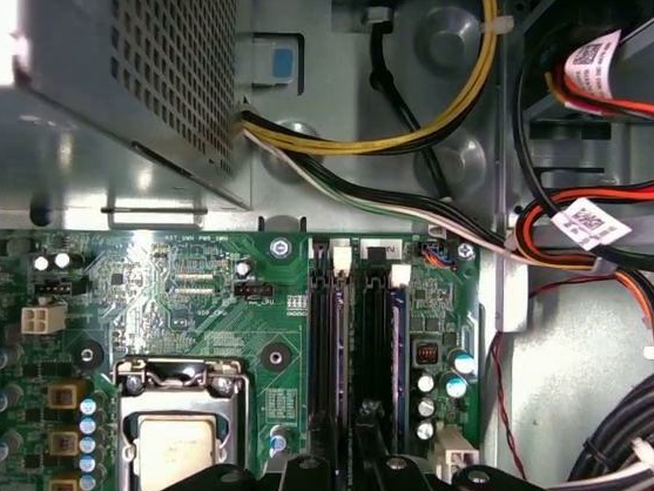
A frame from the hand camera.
Quick one: depth of the socket near <175, 444>?

177 mm

Quick one: depth of the spot at <382, 465>?

110 mm

Quick one: depth of the green motherboard near <211, 301>?

183 mm

